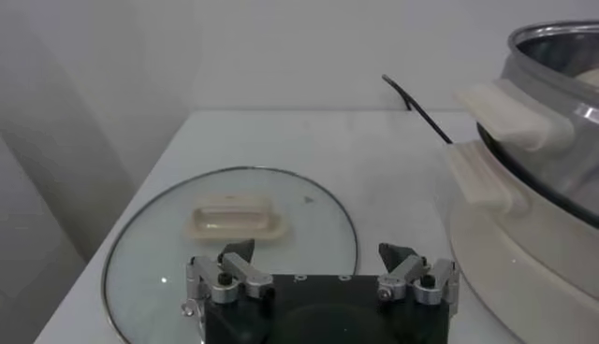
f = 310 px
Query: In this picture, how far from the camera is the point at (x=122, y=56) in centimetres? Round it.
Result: 56 cm or so.
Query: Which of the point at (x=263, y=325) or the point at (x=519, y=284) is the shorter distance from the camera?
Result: That would be the point at (x=263, y=325).
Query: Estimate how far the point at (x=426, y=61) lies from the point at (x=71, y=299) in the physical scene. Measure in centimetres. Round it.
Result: Somewhere around 63 cm.
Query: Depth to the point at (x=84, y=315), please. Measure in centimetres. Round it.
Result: 29 cm, roughly.
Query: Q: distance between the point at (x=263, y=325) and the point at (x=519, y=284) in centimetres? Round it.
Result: I'd say 23 cm.
